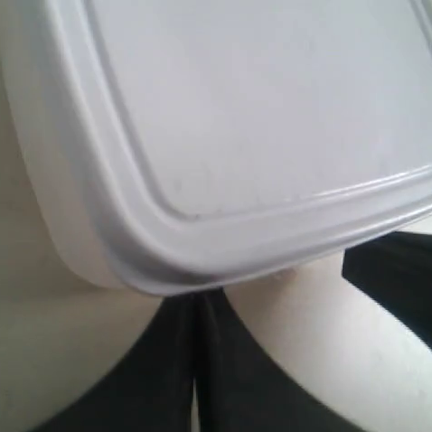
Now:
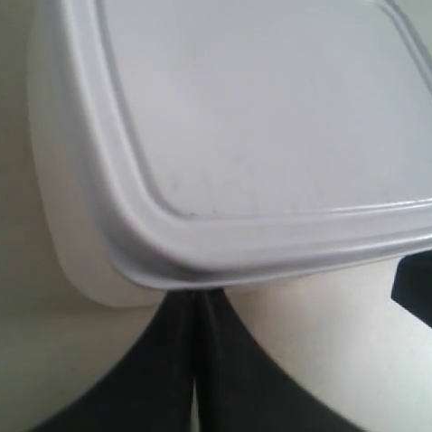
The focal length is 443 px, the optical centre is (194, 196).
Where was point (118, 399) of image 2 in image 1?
on the gripper
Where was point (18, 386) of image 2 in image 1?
[8, 260]
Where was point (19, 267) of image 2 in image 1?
[7, 151]
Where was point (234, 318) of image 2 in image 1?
on the gripper
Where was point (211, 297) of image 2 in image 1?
on the gripper
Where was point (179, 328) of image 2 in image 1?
on the gripper
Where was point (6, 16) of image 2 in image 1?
out of view
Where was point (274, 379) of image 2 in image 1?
on the gripper
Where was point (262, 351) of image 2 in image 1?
on the gripper
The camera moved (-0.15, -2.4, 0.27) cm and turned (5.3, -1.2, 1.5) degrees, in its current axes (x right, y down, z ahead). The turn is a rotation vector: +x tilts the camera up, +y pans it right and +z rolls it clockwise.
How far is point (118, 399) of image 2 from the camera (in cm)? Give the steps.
Match in image 1: it moves with the camera, so can't triangulate
Depth by eye ≈ 6.5 cm
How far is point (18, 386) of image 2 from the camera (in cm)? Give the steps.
Match in image 1: (8, 260)
Lens distortion: small
Corrected for the turn = (8, 260) rotated by (-5.3, 1.2, -1.5) degrees = (18, 307)
Disparity in y = 307 - 386 = -79 px
Pixels from centre = 307 - 196 = 111 px
Depth = (focal length * move down - pixels from centre * move ahead) / disparity = (443 * (-2.4) - 111 * 0.27) / (-79) = (-1063.2 - 29.97) / (-79) = -1093.17 / (-79) = 13.8 cm
